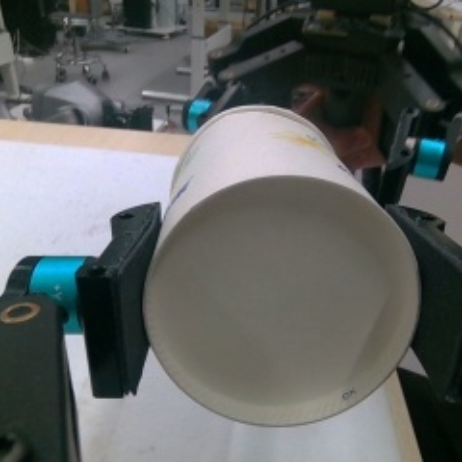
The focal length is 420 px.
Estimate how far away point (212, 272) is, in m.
0.079
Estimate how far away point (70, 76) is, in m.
2.983
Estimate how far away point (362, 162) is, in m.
0.251
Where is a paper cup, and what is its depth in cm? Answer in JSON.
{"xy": [282, 289], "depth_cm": 8.0}
